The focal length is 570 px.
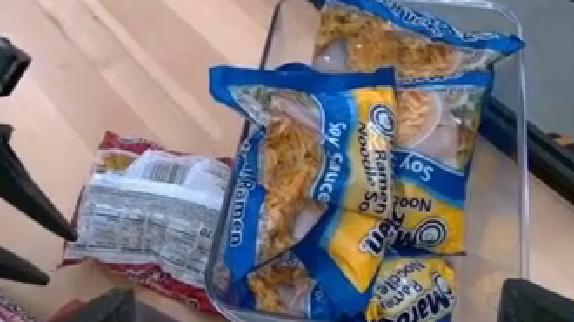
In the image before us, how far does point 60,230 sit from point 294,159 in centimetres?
14.9

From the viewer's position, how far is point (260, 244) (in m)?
0.28

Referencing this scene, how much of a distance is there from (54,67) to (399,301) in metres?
0.37

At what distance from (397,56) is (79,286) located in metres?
0.26

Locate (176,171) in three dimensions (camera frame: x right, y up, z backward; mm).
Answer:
(-77, -8, -391)

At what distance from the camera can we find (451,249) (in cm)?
33.8

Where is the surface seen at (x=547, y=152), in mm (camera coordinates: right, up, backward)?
(183, 5, -408)

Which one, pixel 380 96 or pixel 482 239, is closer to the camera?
pixel 380 96

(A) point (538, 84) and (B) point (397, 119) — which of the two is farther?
(A) point (538, 84)

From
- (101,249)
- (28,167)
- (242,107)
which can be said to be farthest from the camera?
(28,167)

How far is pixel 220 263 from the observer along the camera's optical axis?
279 mm

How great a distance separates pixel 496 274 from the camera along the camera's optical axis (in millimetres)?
358

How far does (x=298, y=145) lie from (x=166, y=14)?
297mm

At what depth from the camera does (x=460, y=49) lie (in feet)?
1.17

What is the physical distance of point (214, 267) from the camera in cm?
27.5

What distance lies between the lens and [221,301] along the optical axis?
262 millimetres

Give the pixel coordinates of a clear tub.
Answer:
[501,169]

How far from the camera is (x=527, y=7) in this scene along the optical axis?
1788 mm
